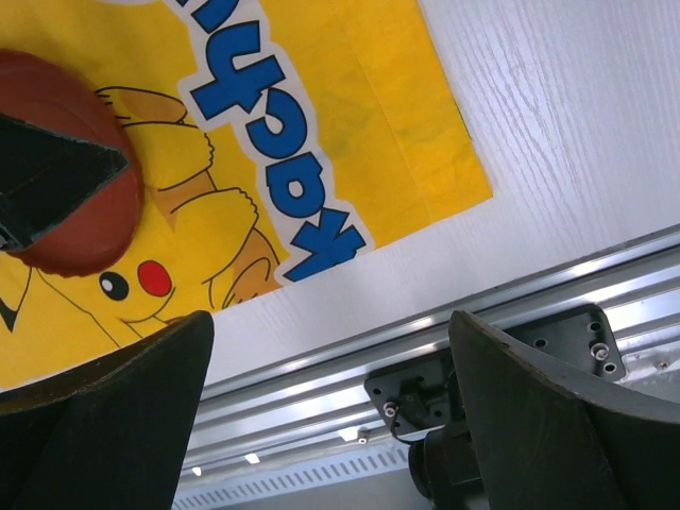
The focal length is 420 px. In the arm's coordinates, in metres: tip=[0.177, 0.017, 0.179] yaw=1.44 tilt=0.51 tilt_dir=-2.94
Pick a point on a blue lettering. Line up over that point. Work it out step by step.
Blue lettering: pixel (235, 85)
Spot straight below the gripper: (374, 199)
Offset right in the image: about -0.098 m
Offset up in the image: about 0.076 m
Image right, in the arm's axes = (cos(yaw), sin(yaw)) = (cos(1.44), sin(1.44)) = (0.130, 0.991)
Image up, in the arm's axes = (-sin(yaw), cos(yaw)) = (-0.991, 0.130)
Move = offset right * image right + offset up * image up = -0.098 * (0.130, 0.991) + 0.076 * (-0.991, 0.130) = (-0.088, -0.087) m
Target = tip + move = (0.177, 0.017) + (-0.088, -0.087) = (0.089, -0.070) m
Distance to move = sqrt((-0.088)^2 + (-0.087)^2) = 0.124 m
Lined up to begin with (within 0.02 m)? 0.124 >= 0.02, so no
